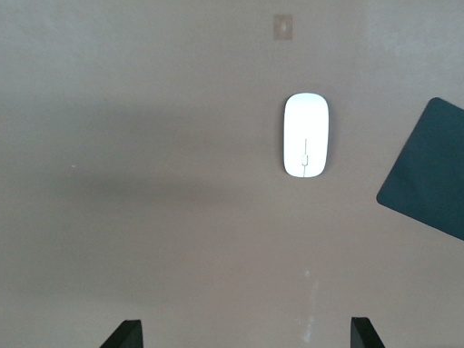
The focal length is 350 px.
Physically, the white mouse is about 11.1 centimeters in length.
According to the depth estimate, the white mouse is 45.3 centimeters from the camera.
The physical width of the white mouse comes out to 5.8 centimeters.
